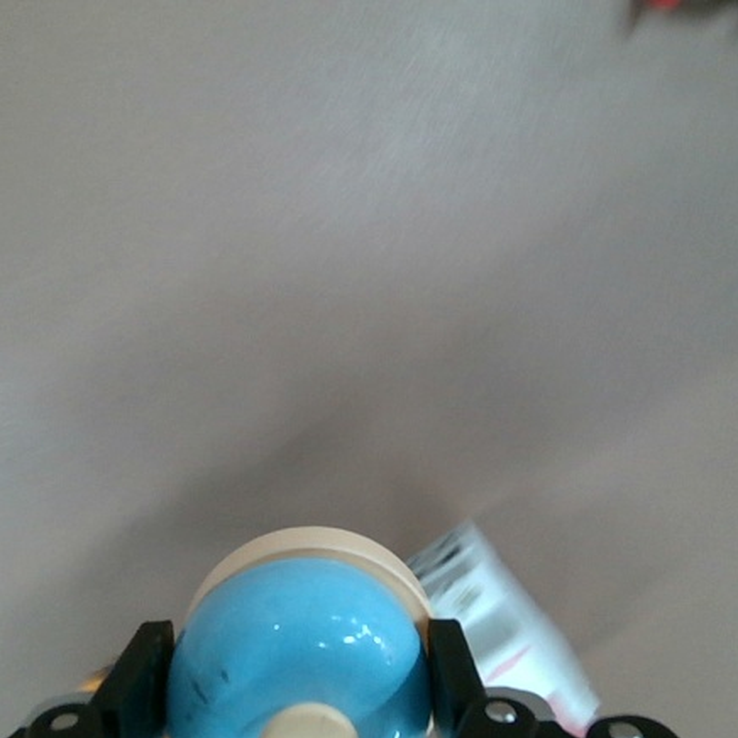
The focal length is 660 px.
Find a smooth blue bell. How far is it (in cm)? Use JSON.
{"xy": [293, 691], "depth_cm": 12.3}
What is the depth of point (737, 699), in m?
0.285
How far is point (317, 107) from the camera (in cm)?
22.4
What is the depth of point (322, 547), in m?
0.151
